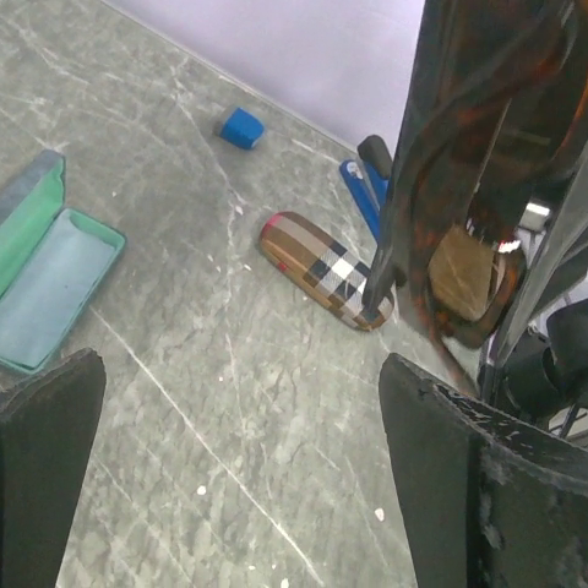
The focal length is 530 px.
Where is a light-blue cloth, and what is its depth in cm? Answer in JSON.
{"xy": [36, 309], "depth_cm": 43.7}
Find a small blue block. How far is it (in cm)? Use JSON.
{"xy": [238, 128], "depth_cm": 62.3}
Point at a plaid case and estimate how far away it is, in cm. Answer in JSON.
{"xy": [314, 260], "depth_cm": 53.6}
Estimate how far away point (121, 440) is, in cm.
41.6
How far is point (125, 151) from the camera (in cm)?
57.0
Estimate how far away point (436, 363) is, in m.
0.571
